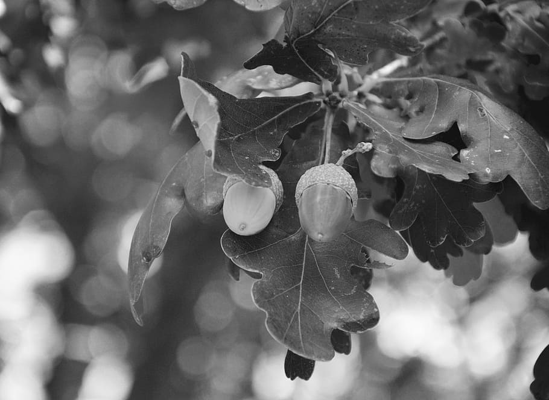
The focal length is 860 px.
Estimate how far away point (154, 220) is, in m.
0.28
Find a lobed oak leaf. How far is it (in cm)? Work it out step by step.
Location: (312, 267)
Opposite edges: (294, 143), (326, 359)
Span in the image = √((326 - 294)² + (359 - 143)²) = 218 px
Actual span ≈ 6.5 cm
Distance from the camera = focal length × actual span / span in the image = 860 × 6.5 / 218 = 25.6 cm
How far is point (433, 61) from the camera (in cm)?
35.8
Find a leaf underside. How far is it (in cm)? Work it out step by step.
Location: (166, 209)
Opposite edges: (131, 310), (204, 149)
Span in the image = √((204 - 131)² + (310 - 149)²) = 177 px
Actual span ≈ 5.7 cm
Distance from the camera = focal length × actual span / span in the image = 860 × 5.7 / 177 = 27.7 cm
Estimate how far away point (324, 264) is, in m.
0.26
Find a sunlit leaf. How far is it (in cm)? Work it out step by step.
Location: (405, 147)
Opposite edges: (343, 106), (465, 179)
Span in the image = √((465 - 343)² + (179 - 106)²) = 142 px
Actual span ≈ 4.2 cm
Distance from the camera = focal length × actual span / span in the image = 860 × 4.2 / 142 = 25.4 cm
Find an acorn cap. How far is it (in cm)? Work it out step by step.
Location: (329, 179)
Opposite edges: (300, 178), (356, 185)
Span in the image = √((356 - 300)² + (185 - 178)²) = 56 px
Actual span ≈ 1.6 cm
Distance from the camera = focal length × actual span / span in the image = 860 × 1.6 / 56 = 24.6 cm
